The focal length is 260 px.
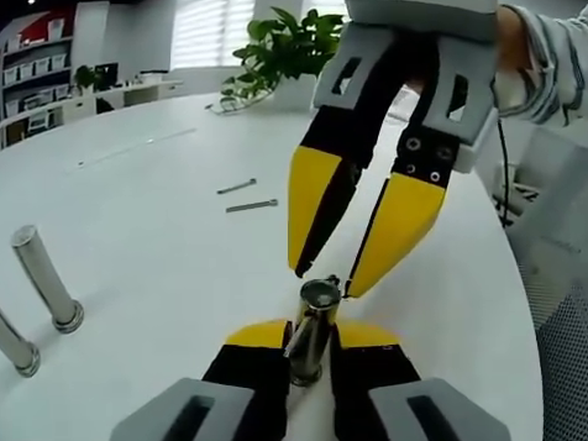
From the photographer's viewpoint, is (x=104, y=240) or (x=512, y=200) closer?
(x=104, y=240)

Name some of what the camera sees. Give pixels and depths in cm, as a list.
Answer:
- metal pin [313,329]: 8.9 cm

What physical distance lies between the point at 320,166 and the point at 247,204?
0.167 meters

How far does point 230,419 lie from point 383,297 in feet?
0.455

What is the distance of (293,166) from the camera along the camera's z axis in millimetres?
99

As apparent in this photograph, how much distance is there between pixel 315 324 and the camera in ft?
0.292

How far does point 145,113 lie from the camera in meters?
0.690

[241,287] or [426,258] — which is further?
[426,258]

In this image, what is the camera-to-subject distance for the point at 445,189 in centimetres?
7.8

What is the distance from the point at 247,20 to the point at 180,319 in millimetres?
3367

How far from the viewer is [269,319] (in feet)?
0.469

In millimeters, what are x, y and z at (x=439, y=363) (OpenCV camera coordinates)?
(82, 84, 117)

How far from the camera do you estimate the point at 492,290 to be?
6.54 inches

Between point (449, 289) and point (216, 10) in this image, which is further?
point (216, 10)

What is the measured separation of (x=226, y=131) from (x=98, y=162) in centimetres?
26.0

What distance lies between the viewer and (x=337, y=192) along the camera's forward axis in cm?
9.9

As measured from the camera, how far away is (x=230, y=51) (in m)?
2.717

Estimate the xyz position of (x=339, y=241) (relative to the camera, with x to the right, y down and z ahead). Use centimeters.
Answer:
(3.7, 1.8, 21.4)
